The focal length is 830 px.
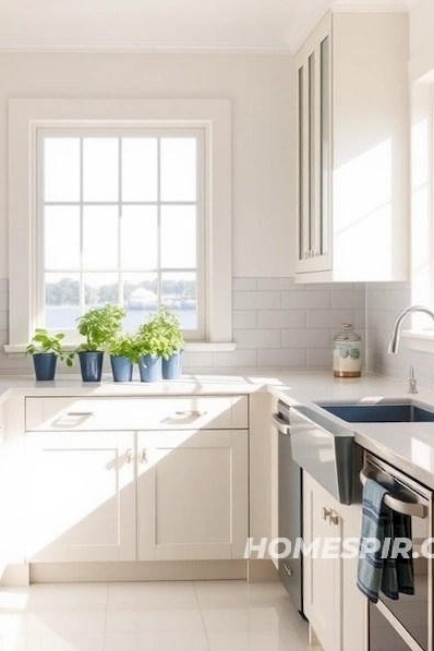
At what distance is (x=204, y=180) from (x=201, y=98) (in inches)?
16.8

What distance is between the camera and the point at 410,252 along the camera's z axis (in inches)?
145

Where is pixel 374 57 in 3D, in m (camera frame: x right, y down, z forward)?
(0.69, -1.17, 3.63)

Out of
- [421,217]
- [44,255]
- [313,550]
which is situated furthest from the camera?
[44,255]

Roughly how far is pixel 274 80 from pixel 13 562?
273 centimetres

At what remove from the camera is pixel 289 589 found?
3.48 meters

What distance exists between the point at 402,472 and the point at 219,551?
1.90 meters

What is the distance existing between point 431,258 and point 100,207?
1.75 metres

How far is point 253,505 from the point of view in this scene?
12.7 feet

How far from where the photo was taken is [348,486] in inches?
98.9

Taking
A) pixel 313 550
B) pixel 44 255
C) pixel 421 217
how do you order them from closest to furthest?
pixel 313 550 < pixel 421 217 < pixel 44 255

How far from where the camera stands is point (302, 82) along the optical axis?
13.9 ft

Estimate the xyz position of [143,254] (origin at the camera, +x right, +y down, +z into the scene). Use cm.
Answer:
(-39, -38, 445)

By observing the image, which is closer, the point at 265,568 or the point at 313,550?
the point at 313,550

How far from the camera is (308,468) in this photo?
9.52 feet

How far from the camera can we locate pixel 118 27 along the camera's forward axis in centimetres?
403

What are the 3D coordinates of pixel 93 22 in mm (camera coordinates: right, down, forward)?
(-594, -1457, 3946)

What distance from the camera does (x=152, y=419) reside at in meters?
3.80

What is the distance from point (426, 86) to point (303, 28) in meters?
0.74

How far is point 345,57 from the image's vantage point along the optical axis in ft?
11.9

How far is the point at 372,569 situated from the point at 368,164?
2.01 m

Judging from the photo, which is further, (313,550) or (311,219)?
(311,219)

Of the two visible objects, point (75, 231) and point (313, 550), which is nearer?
point (313, 550)
